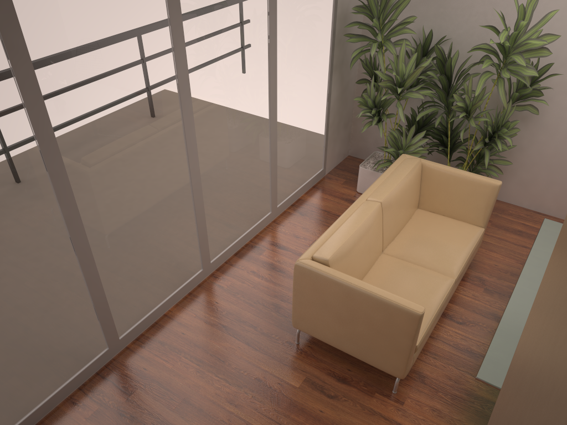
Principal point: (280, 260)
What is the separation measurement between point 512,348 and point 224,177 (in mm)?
2392

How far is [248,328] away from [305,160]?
2027 mm

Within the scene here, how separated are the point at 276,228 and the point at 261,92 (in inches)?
53.2

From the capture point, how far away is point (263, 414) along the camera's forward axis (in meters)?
3.20

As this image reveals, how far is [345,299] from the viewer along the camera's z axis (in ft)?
10.1

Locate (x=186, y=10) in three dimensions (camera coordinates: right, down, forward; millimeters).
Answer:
(-563, -1502, 2944)

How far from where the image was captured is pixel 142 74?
2.84m

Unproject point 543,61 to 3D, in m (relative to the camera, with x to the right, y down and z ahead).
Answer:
(2.30, -1.73, 4.26)

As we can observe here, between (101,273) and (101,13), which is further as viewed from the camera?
(101,273)

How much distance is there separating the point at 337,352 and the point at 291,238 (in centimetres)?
140

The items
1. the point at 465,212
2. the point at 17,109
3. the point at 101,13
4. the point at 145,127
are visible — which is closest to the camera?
the point at 17,109

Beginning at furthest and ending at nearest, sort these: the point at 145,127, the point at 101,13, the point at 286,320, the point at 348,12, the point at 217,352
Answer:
the point at 348,12 > the point at 286,320 > the point at 217,352 > the point at 145,127 > the point at 101,13

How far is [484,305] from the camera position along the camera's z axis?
3.97 m

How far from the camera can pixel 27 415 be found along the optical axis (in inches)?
120

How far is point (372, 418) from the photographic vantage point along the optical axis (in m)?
3.18

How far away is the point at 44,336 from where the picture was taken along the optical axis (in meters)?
2.93

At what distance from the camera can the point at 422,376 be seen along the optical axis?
3.43 metres

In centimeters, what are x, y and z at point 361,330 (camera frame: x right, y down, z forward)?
(53, 46, 315)

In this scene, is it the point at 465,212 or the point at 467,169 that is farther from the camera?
the point at 467,169

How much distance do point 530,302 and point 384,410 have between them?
1195mm

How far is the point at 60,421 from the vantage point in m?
3.16

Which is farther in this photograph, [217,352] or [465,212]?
[465,212]

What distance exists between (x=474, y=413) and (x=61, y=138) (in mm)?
2994
